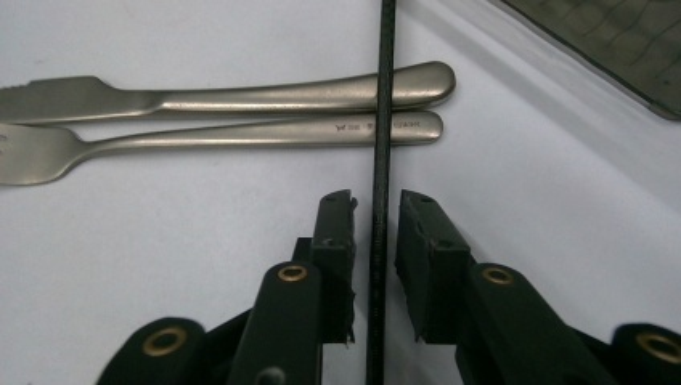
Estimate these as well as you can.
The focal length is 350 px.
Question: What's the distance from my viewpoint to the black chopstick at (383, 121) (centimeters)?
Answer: 12.3

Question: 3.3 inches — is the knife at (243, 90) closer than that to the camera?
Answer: No

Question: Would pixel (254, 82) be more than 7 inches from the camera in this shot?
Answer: No

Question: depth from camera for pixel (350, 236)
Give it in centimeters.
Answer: 7.7

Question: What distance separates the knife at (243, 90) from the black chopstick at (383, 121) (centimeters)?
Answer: 5.4

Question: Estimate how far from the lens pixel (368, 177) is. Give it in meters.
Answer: 0.120

